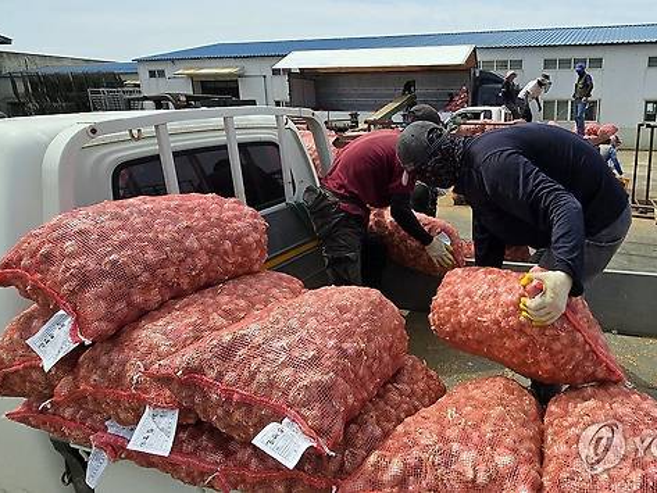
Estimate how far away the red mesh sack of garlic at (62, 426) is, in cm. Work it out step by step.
Edge pixels: (16, 408), (97, 433)
Physical size: about 28.1 cm
Size in pixels = sqrt((97 - 16)^2 + (433 - 408)^2) = 85 px
Focal length: about 540 px
Depth = focal length * physical size / size in pixels = 540 * 28.1 / 85 = 178.5 cm
